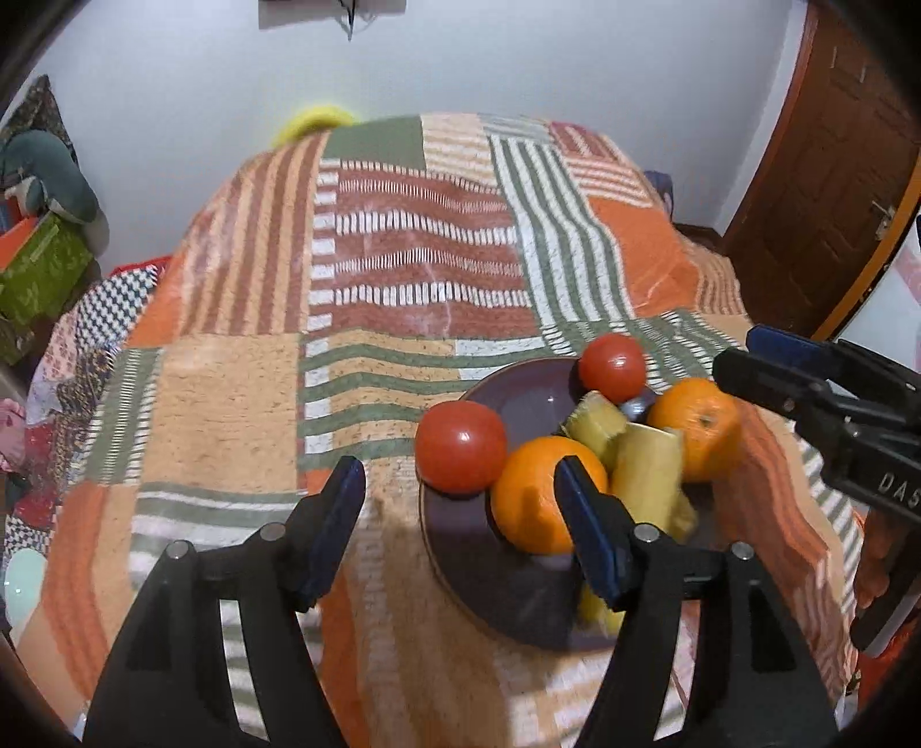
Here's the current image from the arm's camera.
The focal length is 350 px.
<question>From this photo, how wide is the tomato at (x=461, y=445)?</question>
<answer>4.4 centimetres</answer>
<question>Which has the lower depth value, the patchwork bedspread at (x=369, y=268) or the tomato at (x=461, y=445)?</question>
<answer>the tomato</answer>
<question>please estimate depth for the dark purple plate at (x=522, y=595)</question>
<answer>15.8 centimetres</answer>
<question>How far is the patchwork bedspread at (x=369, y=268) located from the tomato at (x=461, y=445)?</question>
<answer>18.7 centimetres</answer>
